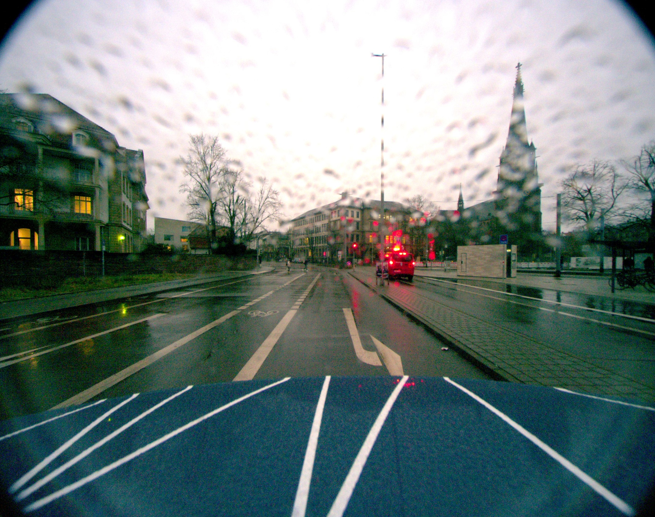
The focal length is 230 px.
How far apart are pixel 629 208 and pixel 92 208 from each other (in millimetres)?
77564

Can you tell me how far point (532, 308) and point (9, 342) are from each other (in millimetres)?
14278

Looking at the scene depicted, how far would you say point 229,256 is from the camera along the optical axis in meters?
32.8

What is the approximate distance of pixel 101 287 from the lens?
12.8m

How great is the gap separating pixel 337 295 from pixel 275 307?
3.14 m

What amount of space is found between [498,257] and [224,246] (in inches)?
1216

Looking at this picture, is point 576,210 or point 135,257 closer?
point 135,257

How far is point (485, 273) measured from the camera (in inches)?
765

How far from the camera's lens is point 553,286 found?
14.6 meters

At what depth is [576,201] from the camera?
44378mm

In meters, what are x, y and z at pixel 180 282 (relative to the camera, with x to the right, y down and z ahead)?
(-10.95, 1.56, 16.94)

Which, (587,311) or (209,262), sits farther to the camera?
(209,262)

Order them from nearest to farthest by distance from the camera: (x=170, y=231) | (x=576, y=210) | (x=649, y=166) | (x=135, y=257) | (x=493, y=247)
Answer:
(x=493, y=247) → (x=135, y=257) → (x=649, y=166) → (x=576, y=210) → (x=170, y=231)

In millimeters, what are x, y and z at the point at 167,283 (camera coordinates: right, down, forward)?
(-11453, 1556, 16308)

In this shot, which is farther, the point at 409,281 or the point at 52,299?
the point at 409,281

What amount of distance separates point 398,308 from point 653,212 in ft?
196

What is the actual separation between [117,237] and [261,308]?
35.3 meters

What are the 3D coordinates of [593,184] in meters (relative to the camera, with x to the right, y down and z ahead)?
(48.56, -14.05, 42.22)

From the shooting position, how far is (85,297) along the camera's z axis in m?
10.5

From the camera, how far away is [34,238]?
89.4 ft

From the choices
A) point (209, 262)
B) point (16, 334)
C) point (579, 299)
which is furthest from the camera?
point (209, 262)

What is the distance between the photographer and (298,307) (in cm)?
818

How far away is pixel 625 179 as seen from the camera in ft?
132
